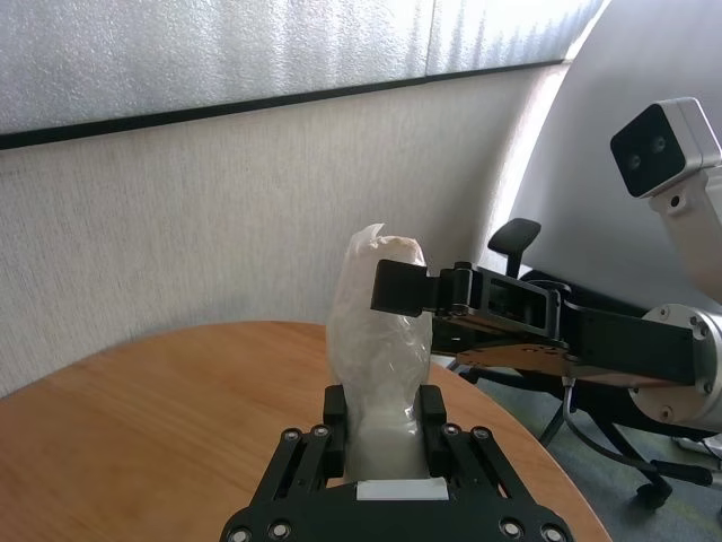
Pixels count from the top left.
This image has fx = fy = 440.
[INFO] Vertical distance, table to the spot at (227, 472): 0.0cm.
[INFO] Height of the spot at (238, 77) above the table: 26.6cm.
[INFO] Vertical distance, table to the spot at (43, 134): 24.4cm.
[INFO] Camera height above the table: 35.7cm.
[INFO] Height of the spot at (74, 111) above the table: 25.6cm.
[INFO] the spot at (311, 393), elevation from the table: 0.0cm.
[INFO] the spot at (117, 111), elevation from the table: 25.1cm.
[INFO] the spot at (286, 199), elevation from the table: 9.4cm.
